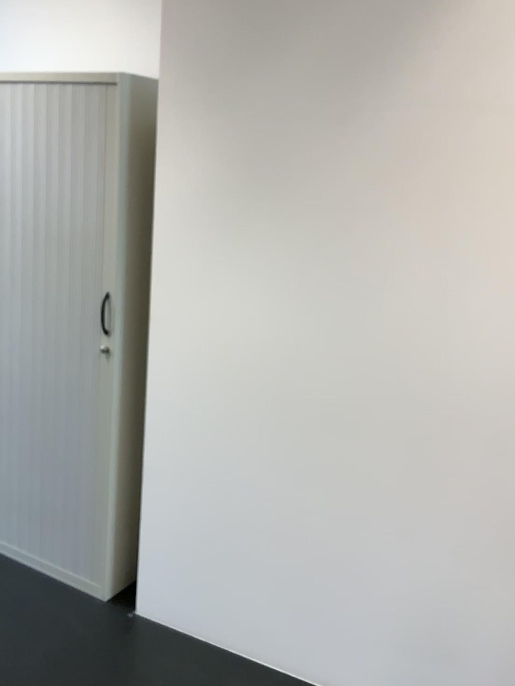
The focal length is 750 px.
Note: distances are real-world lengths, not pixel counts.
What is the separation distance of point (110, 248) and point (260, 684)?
150cm

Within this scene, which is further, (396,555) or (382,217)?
(396,555)

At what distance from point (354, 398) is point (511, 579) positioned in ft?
2.16

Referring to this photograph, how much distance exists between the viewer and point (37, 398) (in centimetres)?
286

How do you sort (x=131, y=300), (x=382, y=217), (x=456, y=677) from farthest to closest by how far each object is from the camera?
(x=131, y=300) > (x=456, y=677) > (x=382, y=217)

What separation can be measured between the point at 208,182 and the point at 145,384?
74 centimetres

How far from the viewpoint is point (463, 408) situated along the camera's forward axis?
2.10 m

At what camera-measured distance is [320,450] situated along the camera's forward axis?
233 centimetres

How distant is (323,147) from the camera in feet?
7.04

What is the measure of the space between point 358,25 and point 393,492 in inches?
53.0

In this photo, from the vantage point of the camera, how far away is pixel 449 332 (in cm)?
208

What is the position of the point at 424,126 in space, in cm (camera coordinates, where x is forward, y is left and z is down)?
(200, -45, -59)

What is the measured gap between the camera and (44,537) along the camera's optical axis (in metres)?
2.96

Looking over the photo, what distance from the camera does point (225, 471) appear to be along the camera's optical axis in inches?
98.7

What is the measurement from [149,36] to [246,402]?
5.03ft

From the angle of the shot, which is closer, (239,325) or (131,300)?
(239,325)

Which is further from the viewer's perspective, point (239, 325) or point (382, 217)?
point (239, 325)

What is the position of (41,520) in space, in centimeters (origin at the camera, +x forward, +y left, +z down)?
(296, 85, 70)

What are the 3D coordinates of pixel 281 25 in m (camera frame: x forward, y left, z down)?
(2.13, -0.07, -0.93)

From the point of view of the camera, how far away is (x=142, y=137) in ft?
7.91

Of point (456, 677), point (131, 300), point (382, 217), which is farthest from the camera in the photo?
point (131, 300)

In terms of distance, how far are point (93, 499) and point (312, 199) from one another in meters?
1.40

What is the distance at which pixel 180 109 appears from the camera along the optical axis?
234cm
